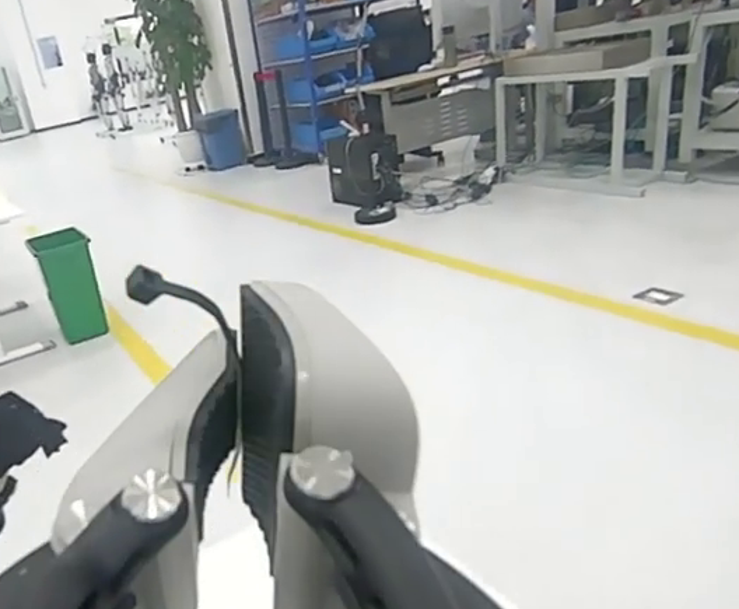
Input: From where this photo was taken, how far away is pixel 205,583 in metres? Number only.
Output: 0.54
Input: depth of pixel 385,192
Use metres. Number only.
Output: 3.97
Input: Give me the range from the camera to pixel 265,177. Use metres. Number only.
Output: 4.99
